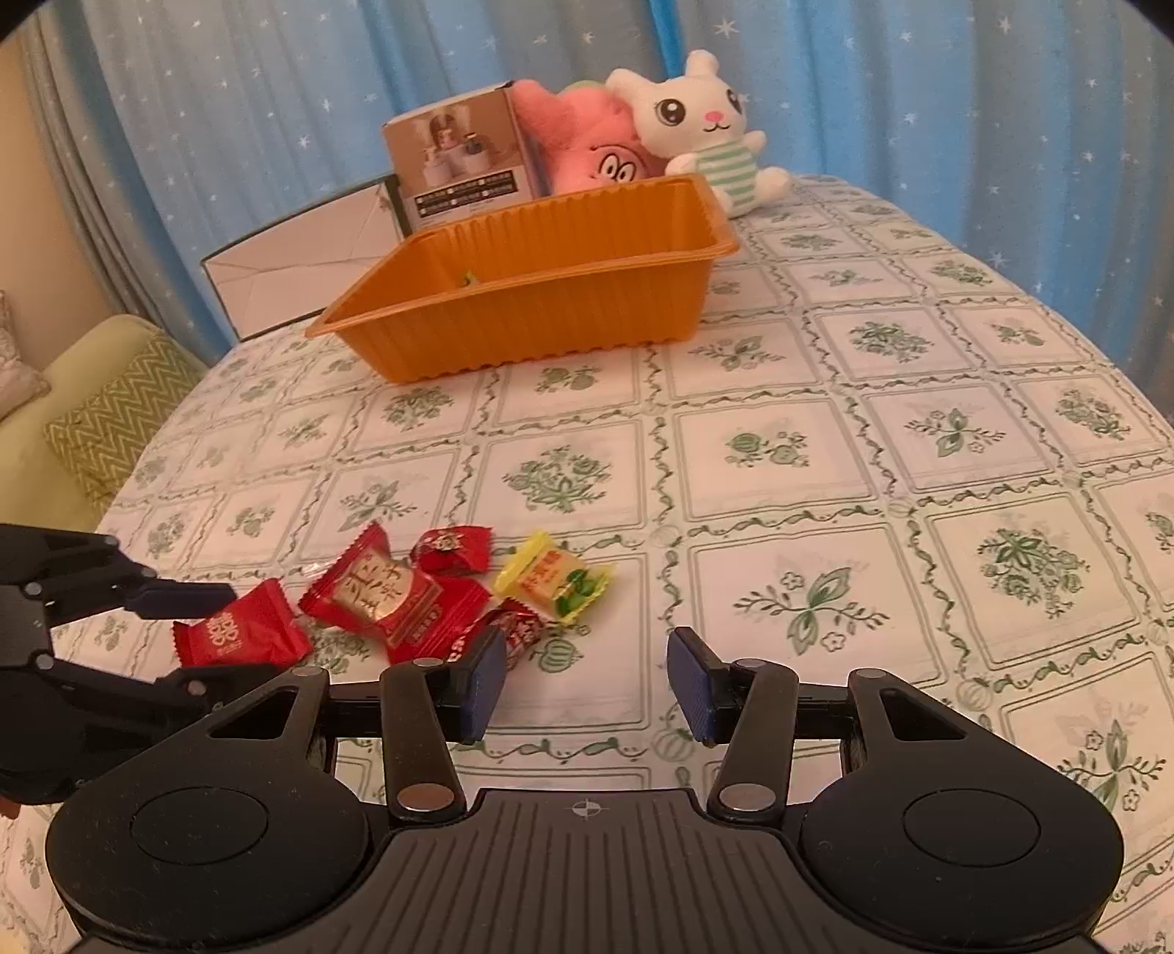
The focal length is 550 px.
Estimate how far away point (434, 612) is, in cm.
19.9
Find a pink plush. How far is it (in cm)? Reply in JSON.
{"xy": [585, 130], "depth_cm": 46.0}
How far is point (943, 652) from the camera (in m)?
0.156
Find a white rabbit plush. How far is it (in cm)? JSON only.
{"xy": [690, 120], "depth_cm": 41.1}
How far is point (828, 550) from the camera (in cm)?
19.9
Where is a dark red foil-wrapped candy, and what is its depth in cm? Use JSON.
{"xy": [446, 551], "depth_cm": 22.0}
